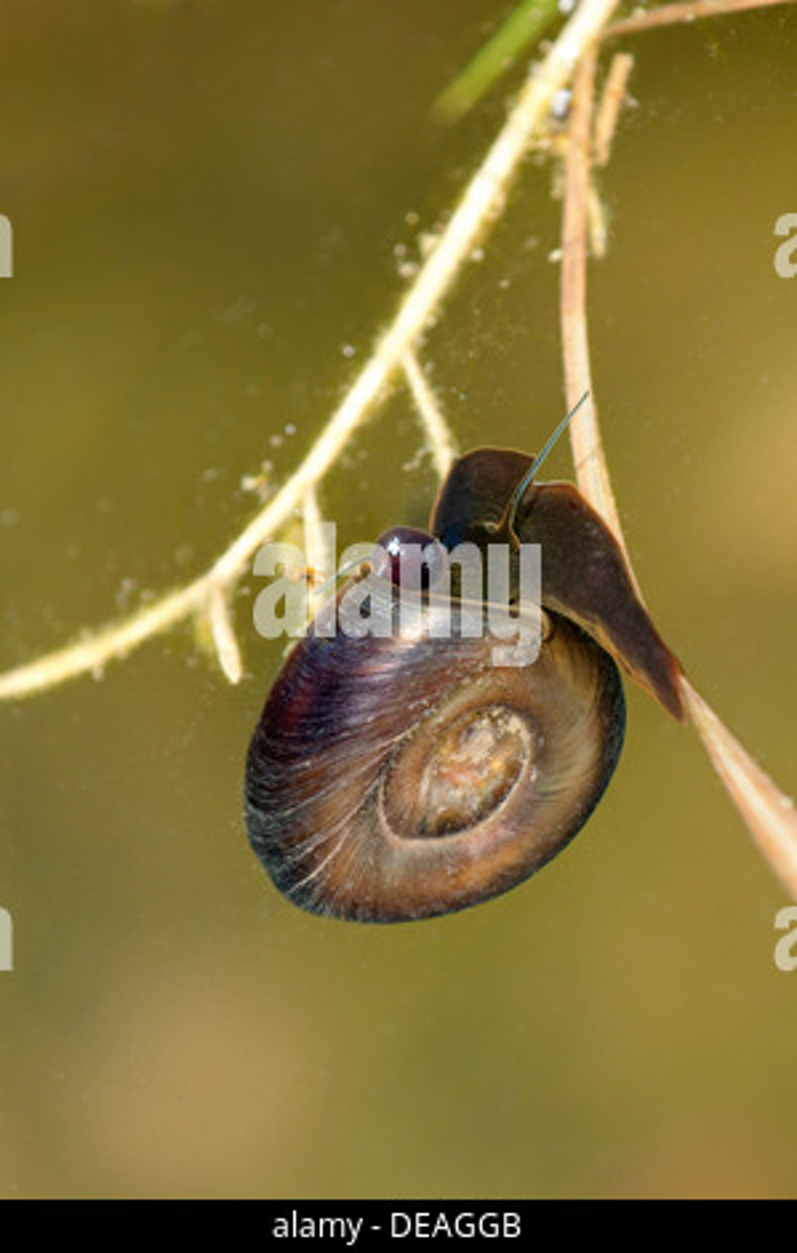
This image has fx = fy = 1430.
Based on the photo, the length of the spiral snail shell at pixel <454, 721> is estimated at 0.027 metres.
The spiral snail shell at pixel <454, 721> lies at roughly 0.079 metres from the camera.
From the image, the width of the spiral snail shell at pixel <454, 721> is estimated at 0.019 metres.
